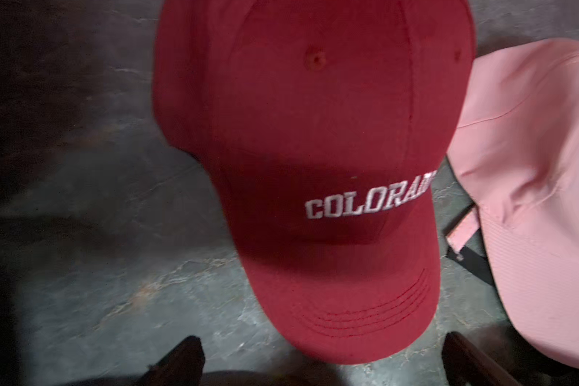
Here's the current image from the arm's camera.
How would you describe where the red cap at pixel (309, 87) is, relative to the fingers, on all three gripper axes? -> 0.5 centimeters to the left; 8.4 centimeters up; 3.8 centimeters forward.
